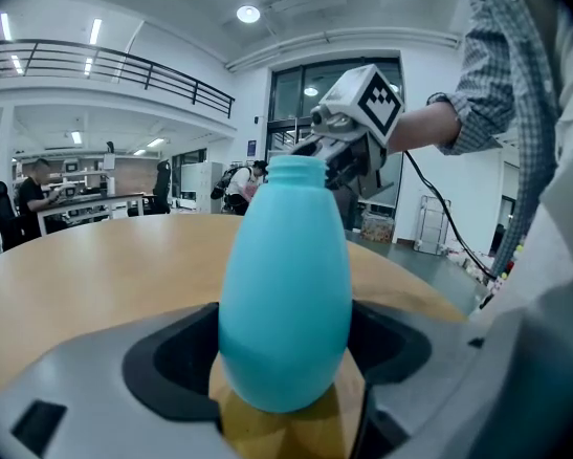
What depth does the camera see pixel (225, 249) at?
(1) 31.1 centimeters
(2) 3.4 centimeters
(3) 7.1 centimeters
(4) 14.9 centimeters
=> 1
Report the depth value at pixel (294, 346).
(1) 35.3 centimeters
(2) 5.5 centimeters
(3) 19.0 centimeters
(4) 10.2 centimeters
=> 2
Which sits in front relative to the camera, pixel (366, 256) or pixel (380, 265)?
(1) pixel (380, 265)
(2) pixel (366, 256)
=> 1
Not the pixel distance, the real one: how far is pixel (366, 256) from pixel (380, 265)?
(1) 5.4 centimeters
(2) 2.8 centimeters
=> 1
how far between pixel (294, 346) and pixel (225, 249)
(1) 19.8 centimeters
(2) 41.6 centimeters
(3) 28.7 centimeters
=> 3
